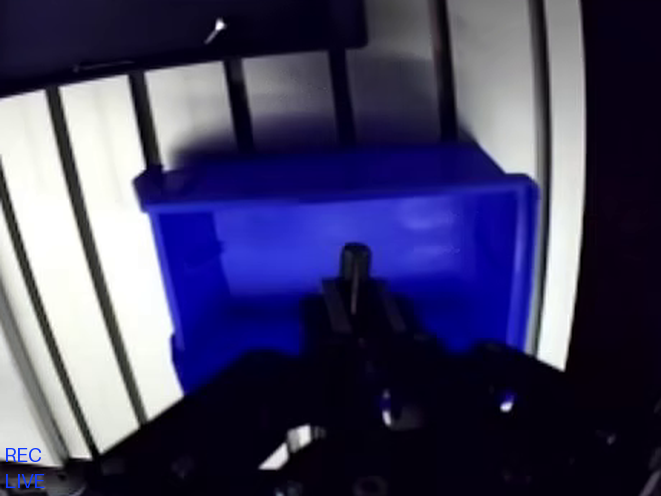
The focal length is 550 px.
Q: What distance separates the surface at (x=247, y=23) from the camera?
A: around 23.7 centimeters
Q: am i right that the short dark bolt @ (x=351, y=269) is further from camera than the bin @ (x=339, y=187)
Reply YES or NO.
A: NO
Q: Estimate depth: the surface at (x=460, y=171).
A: around 22.2 centimeters
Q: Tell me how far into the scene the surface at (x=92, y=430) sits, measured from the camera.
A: around 35.1 centimeters
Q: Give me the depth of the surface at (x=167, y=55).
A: around 24.2 centimeters
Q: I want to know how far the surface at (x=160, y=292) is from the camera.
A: around 30.4 centimeters
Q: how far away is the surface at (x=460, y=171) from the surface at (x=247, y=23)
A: around 11.6 centimeters
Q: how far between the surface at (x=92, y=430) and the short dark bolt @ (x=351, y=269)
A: around 27.7 centimeters
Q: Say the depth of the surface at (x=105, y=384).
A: around 33.2 centimeters
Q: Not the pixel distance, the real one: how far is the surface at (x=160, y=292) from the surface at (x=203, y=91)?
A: around 11.8 centimeters
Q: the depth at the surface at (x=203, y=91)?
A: around 25.7 centimeters
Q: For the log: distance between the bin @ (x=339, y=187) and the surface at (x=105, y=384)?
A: around 22.5 centimeters
